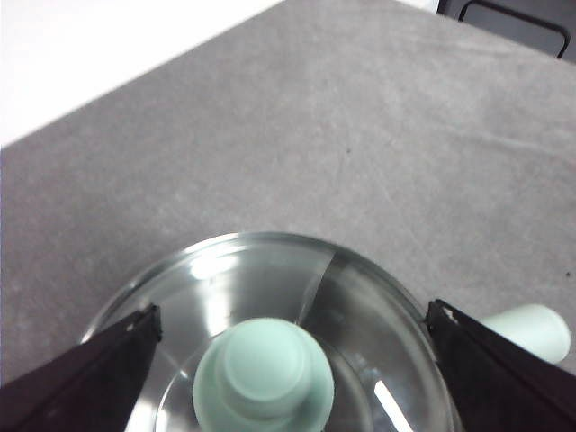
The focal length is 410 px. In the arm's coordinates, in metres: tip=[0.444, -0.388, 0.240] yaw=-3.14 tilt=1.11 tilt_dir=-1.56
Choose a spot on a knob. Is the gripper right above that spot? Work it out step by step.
Knob: at (263, 379)
Going straight down, the gripper lands at: (298, 345)
Offset right in the picture ≈ -0.012 m
Offset up in the picture ≈ -0.011 m
Picture right, in the arm's axes = (cos(yaw), sin(yaw)) = (cos(-3.14), sin(-3.14)) = (-1.000, -0.002)
Picture up, in the arm's axes = (-sin(yaw), cos(yaw)) = (0.002, -1.000)
Move = offset right × picture right + offset up × picture up = -0.012 × (-1.000, -0.002) + (-0.011) × (0.002, -1.000) = (0.012, 0.011) m
New position = tip + move = (0.444, -0.388) + (0.012, 0.011) = (0.456, -0.377) m
Distance to move = √(0.012² + 0.011²) = 0.016 m
Lined up (within 0.02 m)? 0.016 < 0.02, so yes
